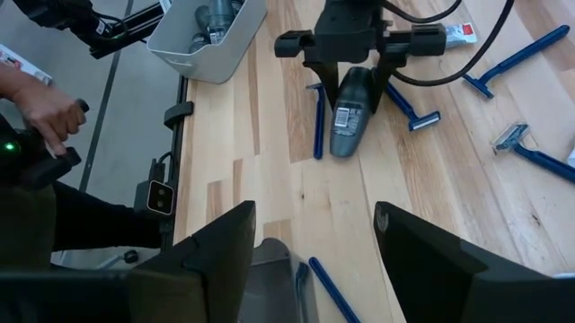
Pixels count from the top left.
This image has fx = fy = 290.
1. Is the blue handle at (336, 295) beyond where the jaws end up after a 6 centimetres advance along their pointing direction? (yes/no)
yes
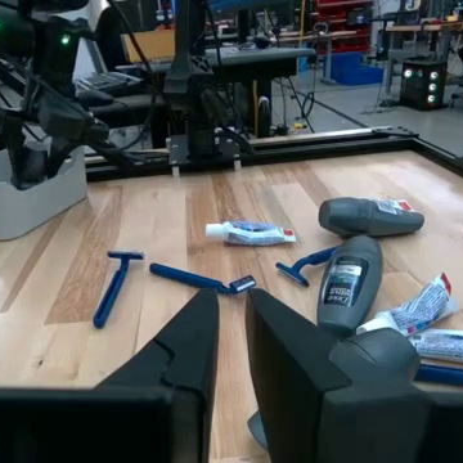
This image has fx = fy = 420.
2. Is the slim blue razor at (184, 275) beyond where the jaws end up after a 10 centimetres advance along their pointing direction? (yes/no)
yes
